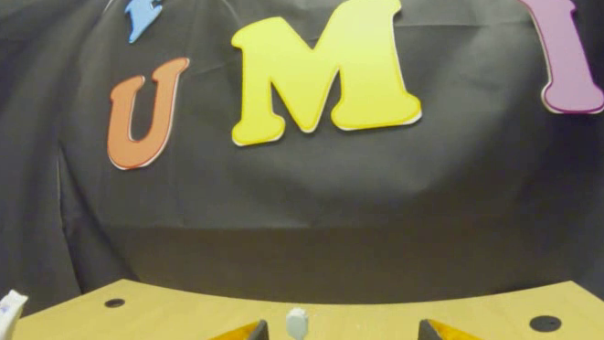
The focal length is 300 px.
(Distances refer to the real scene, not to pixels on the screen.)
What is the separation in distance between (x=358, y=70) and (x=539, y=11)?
0.395 metres

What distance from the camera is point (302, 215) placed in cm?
50.5

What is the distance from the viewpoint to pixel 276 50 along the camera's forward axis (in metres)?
0.549

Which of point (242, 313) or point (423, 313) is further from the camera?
point (242, 313)

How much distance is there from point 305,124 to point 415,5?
344mm

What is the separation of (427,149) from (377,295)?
0.311m

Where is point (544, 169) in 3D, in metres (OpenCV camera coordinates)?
(0.393, -0.013, 0.361)

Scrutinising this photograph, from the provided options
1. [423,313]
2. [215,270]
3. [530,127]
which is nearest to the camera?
[530,127]

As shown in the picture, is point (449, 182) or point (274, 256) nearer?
point (449, 182)

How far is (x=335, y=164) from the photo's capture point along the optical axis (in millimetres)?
490

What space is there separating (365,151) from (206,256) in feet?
1.319

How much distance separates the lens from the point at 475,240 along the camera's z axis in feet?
1.349

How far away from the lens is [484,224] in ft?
1.324

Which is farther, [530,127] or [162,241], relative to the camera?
[162,241]

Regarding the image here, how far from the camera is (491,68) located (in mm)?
390

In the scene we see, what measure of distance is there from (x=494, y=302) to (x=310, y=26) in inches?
27.10

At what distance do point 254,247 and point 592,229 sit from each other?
0.653 m

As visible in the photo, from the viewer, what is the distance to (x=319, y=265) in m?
0.503

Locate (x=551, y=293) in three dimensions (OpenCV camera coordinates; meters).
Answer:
(0.443, 0.245, 0.337)

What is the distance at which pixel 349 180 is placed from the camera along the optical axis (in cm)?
47.8

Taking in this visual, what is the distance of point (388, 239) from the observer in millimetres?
459

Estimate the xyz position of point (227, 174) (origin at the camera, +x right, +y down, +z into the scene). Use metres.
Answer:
(-0.148, 0.007, 0.564)

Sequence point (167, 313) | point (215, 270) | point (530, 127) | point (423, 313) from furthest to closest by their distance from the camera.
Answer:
point (215, 270)
point (167, 313)
point (423, 313)
point (530, 127)
